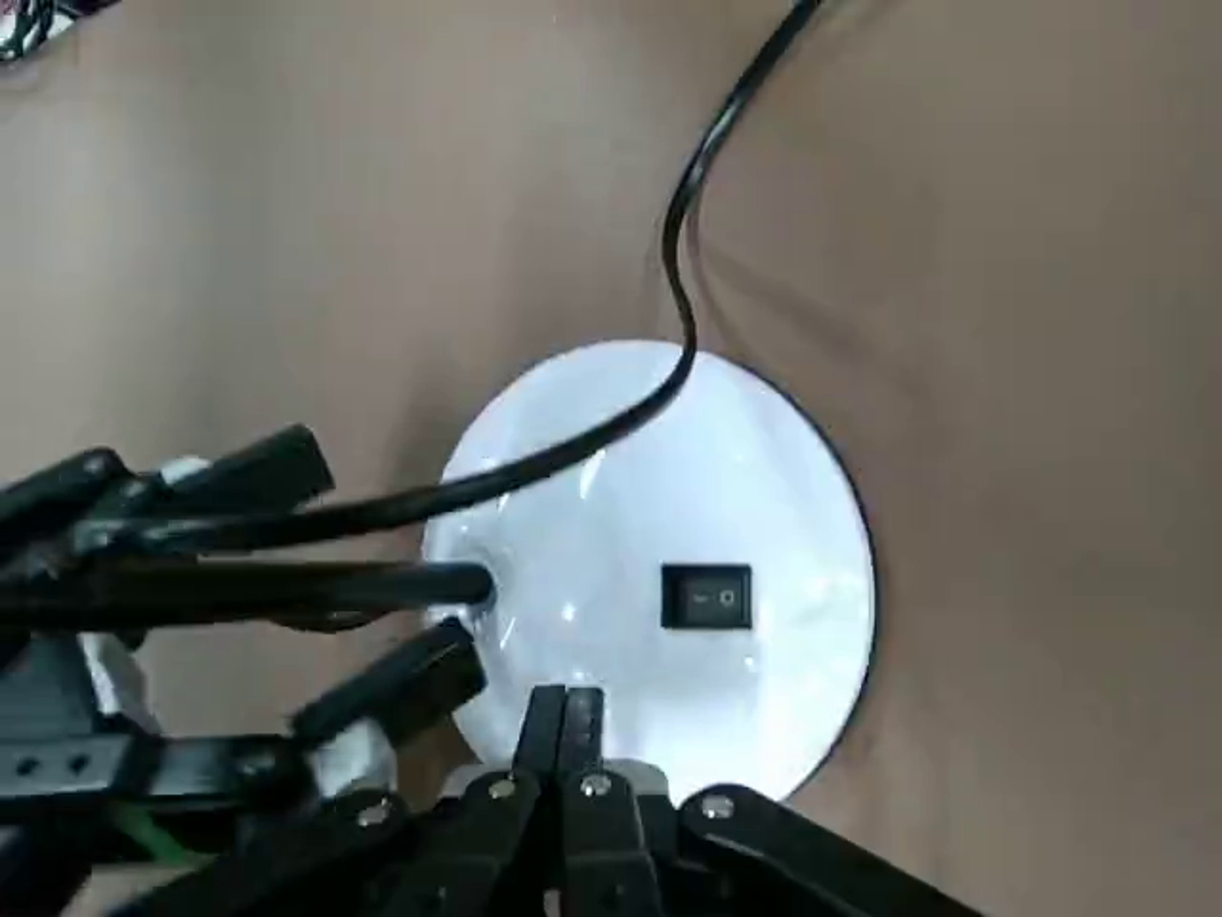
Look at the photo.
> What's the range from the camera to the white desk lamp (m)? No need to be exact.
0.19
